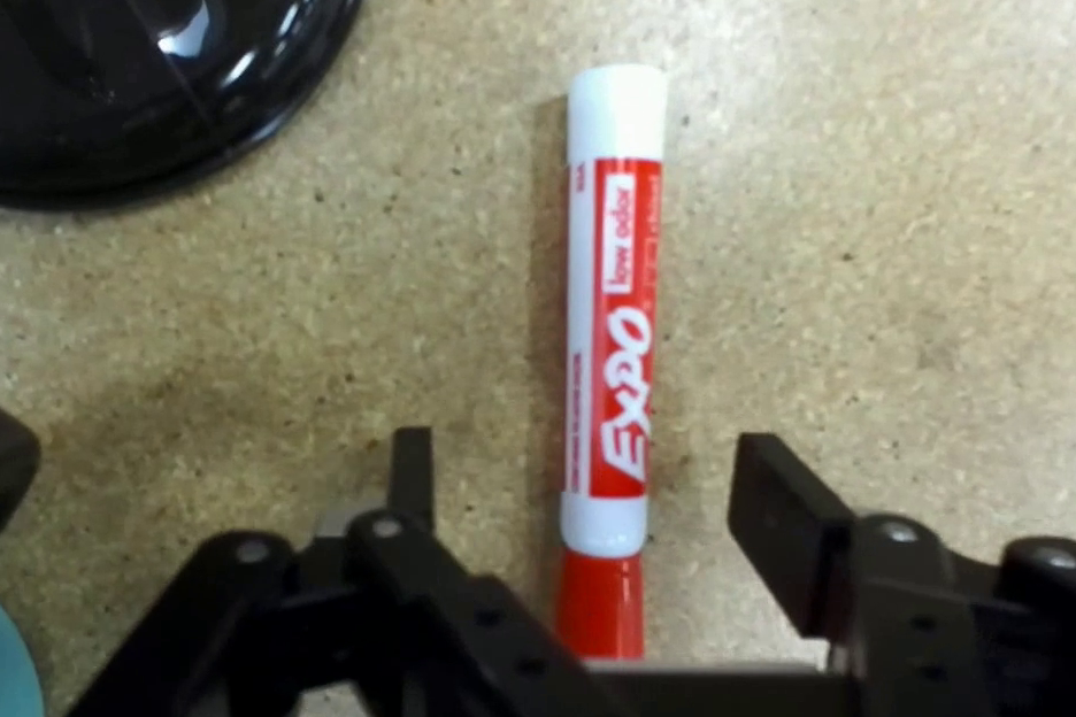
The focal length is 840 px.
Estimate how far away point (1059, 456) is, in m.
0.193
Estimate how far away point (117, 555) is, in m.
0.170
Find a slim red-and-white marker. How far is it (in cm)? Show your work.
Position in the image: (617, 92)
Edge pixels: (567, 359), (652, 362)
Apparent span = sqrt((652 - 567)**2 + (362 - 359)**2) = 85 px
Real span ~ 1.7 cm
Distance from the camera = focal length * real span / apparent span = 840 * 1.7 / 85 = 16.8 cm
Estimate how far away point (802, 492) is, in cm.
13.8
